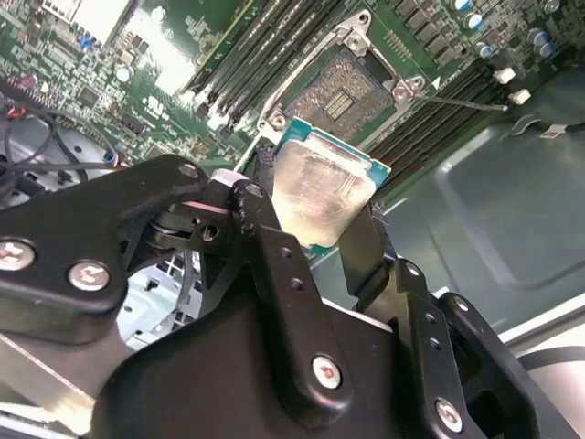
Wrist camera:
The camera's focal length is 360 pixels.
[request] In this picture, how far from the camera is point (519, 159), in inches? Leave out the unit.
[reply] 9.0
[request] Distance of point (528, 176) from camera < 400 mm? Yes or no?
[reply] yes
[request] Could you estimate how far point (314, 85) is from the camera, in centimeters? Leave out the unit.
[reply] 24.0
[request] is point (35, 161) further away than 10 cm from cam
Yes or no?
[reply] yes
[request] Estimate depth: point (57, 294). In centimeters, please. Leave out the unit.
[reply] 5.5
